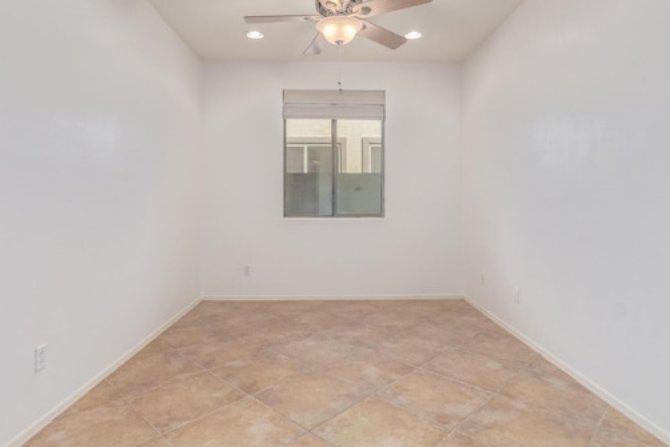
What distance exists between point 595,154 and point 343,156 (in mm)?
2723

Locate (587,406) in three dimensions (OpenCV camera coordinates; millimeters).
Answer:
(1381, 992, 2141)

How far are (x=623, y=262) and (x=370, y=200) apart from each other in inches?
109

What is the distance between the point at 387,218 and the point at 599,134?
2473 millimetres

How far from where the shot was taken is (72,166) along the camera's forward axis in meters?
2.08

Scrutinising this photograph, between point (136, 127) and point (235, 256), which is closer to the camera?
point (136, 127)

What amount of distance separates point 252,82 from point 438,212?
2.64 metres

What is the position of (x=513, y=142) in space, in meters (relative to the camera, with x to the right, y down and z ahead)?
(1.53, -0.71, 3.22)

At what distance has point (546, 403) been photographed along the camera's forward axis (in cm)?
217

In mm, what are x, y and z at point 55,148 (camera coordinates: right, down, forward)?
(-1458, -393, 1941)

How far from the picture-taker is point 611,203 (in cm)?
210

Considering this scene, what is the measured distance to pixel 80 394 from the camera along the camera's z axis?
2.20 metres

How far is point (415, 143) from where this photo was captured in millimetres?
4393

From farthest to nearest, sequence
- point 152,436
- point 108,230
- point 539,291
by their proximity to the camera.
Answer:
point 539,291
point 108,230
point 152,436

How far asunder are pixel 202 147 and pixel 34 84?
2.50m

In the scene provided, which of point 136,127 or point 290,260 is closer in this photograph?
point 136,127

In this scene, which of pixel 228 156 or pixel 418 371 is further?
pixel 228 156

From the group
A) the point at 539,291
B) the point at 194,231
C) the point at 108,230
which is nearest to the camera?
the point at 108,230

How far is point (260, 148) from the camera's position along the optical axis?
435 centimetres

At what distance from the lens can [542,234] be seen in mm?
2810

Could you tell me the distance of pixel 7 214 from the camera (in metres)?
1.67

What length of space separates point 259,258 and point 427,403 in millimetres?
2683

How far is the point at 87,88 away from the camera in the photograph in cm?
218
